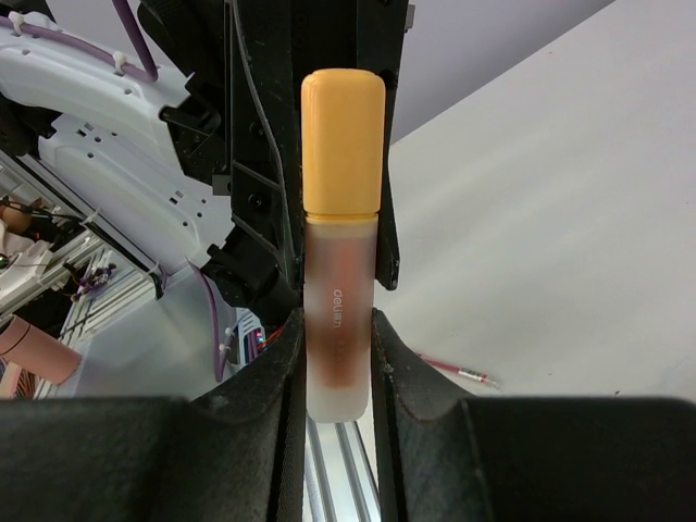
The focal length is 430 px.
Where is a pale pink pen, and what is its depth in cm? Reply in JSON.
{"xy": [474, 375], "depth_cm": 38.0}
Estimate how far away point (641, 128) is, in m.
0.480
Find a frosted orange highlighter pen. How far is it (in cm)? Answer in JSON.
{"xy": [342, 98], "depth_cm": 11.3}
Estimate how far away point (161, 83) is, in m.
0.312
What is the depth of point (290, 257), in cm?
12.8
